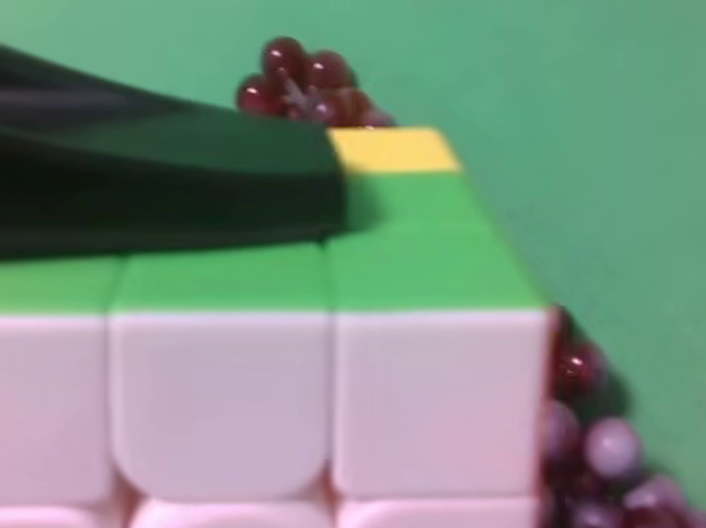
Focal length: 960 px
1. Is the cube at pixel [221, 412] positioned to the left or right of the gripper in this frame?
The answer is left.
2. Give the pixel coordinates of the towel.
I don't see any towel in this image.
